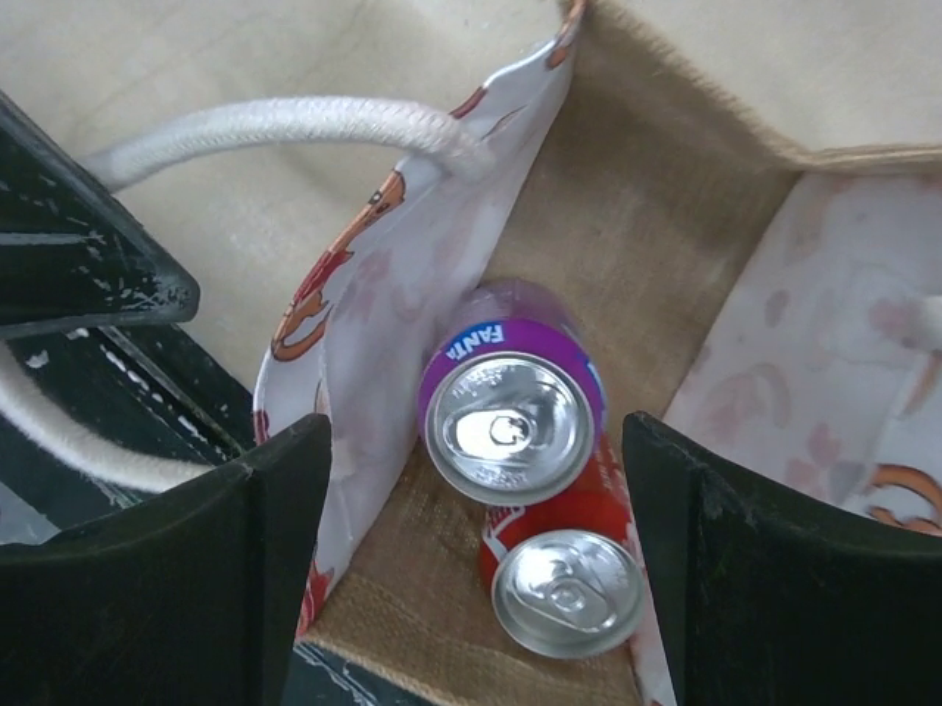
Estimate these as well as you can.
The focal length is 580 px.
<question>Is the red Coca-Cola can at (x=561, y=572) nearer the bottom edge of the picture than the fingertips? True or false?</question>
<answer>true</answer>
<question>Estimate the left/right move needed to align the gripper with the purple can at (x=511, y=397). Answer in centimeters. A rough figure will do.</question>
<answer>right by 1 centimeter</answer>
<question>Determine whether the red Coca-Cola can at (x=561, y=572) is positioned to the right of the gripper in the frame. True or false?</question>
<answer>true</answer>
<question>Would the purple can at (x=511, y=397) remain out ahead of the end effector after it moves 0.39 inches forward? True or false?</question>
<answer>true</answer>
